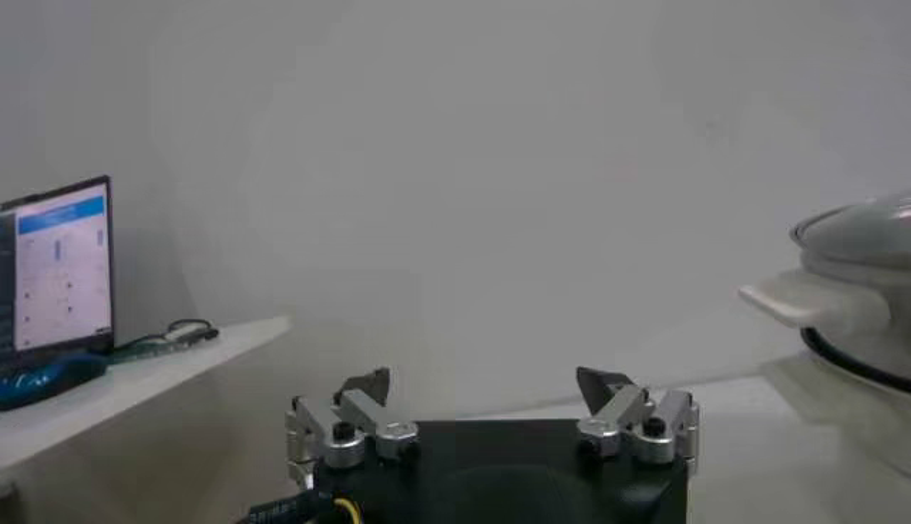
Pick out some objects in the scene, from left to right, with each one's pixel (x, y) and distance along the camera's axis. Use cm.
blue computer mouse: [22, 388], 40.3 cm
black laptop: [57, 292], 67.0 cm
white cooking pot: [851, 291], 25.0 cm

